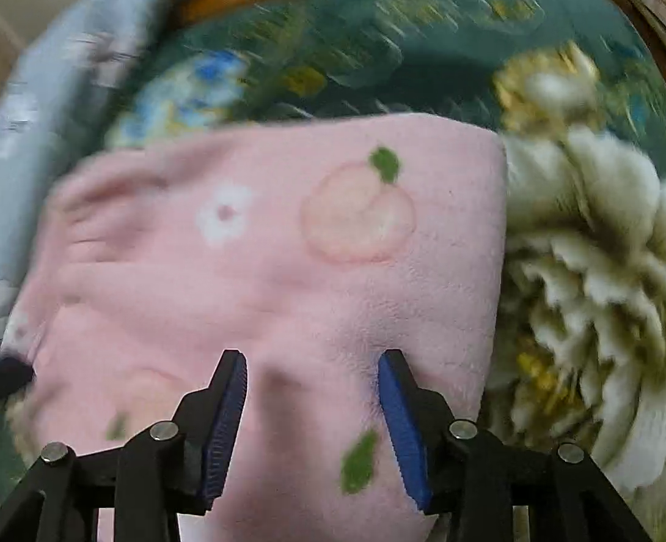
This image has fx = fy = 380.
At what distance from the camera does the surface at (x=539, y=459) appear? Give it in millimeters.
Approximately 69 millimeters
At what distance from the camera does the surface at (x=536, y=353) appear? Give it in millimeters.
Approximately 165 millimeters
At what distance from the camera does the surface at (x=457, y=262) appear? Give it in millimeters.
Approximately 128 millimeters
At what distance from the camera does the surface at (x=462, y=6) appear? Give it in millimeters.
Approximately 281 millimeters
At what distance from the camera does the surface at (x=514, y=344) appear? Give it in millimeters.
Approximately 171 millimeters
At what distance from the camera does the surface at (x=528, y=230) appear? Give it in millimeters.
Approximately 189 millimeters
